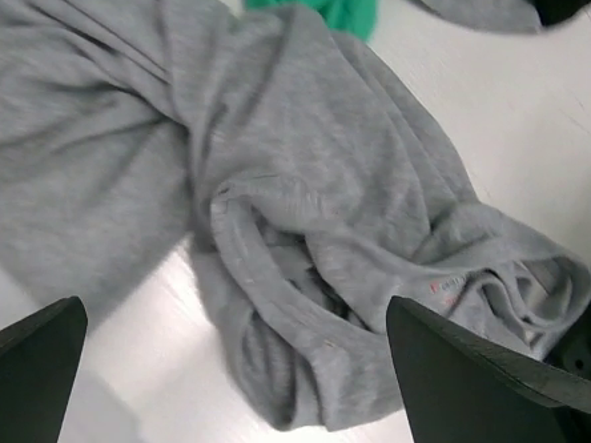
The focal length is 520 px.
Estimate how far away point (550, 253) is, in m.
0.330
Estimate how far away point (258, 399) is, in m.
0.306
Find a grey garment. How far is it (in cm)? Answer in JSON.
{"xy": [81, 107], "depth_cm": 29.3}
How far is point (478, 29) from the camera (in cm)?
36.8
